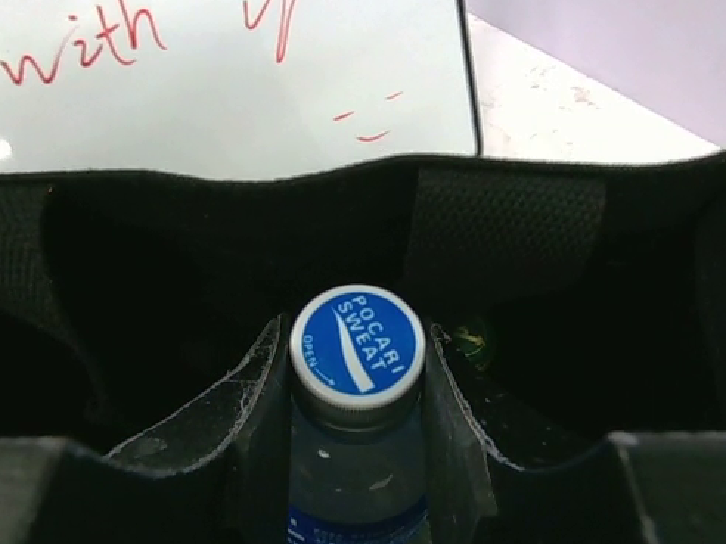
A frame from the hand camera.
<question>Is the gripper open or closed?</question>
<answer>The gripper is closed around a bottle.</answer>
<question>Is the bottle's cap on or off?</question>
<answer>The cap is on the bottle.</answer>
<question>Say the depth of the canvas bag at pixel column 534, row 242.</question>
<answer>0.129 m</answer>
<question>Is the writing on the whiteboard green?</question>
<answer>No, the writing is red.</answer>
